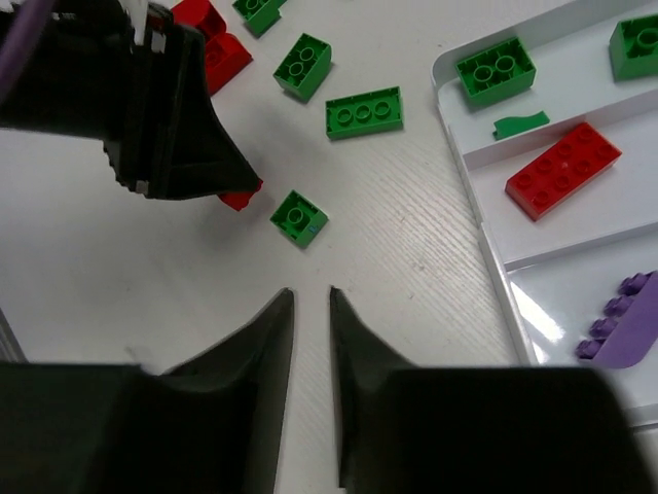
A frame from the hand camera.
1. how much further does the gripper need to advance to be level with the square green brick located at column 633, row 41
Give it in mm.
206 millimeters
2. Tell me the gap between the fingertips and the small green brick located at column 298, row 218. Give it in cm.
18.9 centimeters
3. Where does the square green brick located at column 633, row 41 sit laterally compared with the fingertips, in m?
0.214 meters right
